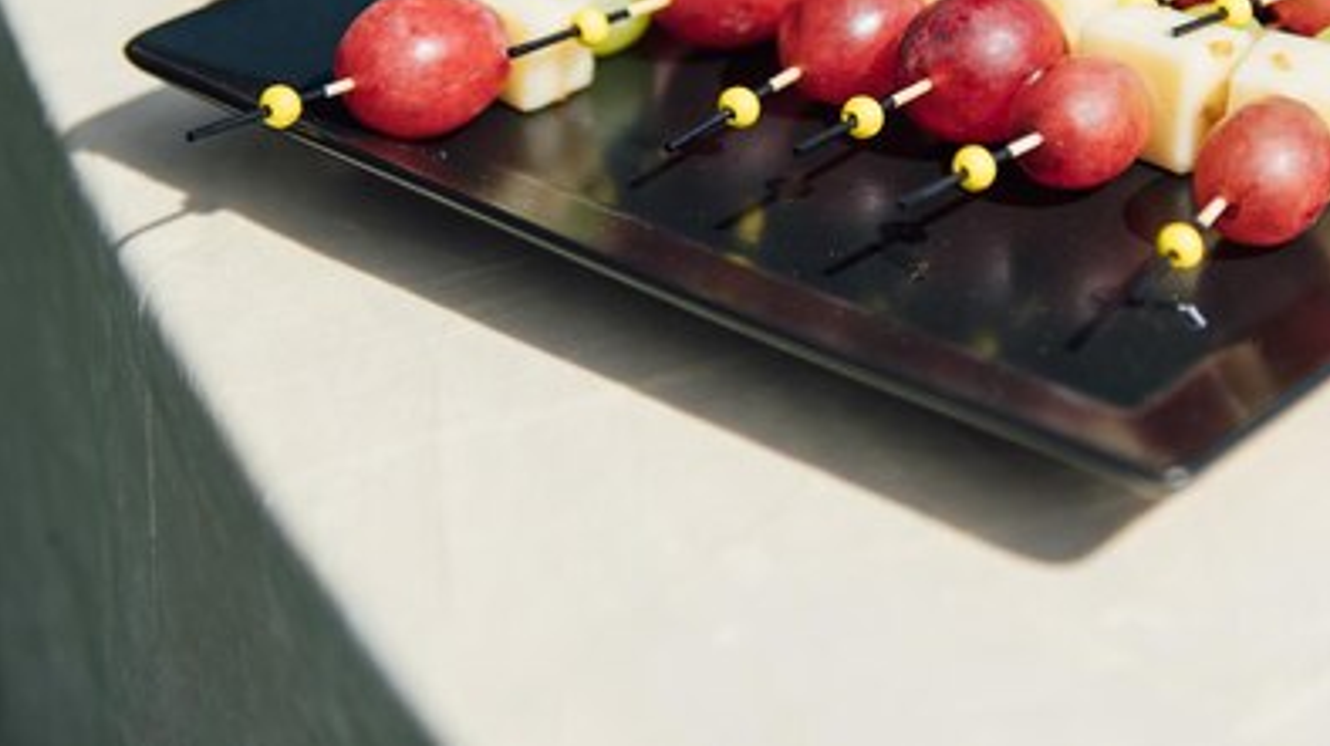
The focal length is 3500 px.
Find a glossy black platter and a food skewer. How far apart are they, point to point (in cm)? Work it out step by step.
Glossy black platter: pixel (1034, 244), depth ≈ 60.4 cm
Food skewer: pixel (420, 65), depth ≈ 62.1 cm
Gap across the image ≈ 11.3 cm
Depth gap = 62.1 - 60.4 = 1.7 cm
Straight-line distance = sqrt(gap across the image^2 + depth gap^2) = sqrt(11.3^2 + 1.7^2) = 11.4 cm
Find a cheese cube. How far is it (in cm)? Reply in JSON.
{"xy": [1169, 75], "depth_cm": 62.0}
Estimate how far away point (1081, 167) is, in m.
0.610
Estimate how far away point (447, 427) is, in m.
0.580
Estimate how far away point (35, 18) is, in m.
0.696
